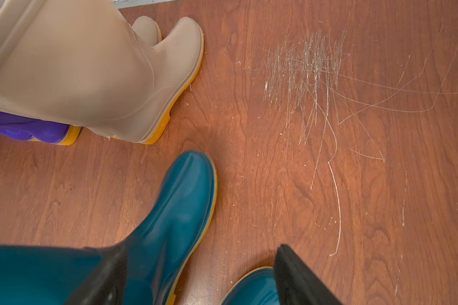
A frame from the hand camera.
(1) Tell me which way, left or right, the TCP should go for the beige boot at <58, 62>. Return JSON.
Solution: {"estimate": "left"}
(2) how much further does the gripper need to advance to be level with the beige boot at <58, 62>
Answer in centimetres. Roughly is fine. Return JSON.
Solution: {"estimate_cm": 15}
